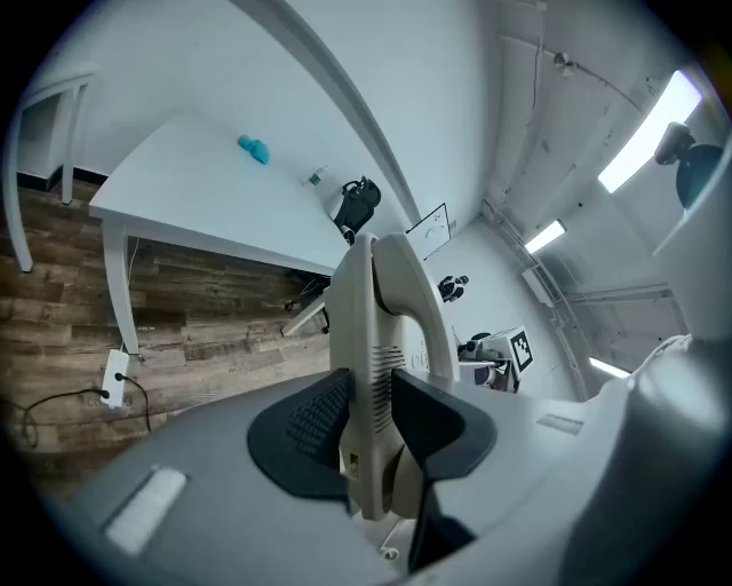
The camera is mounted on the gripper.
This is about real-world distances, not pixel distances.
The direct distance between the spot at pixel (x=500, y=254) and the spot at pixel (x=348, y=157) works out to 3944 millimetres.
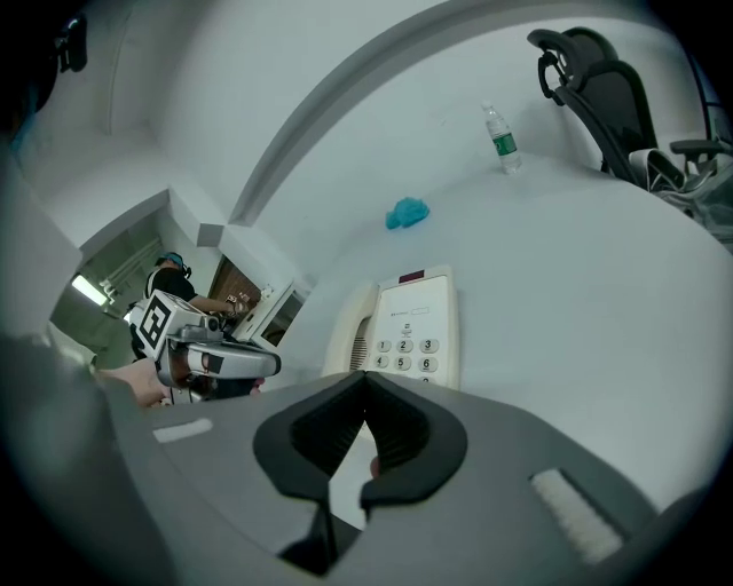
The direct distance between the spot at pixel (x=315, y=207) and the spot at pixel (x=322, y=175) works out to 215 millimetres.
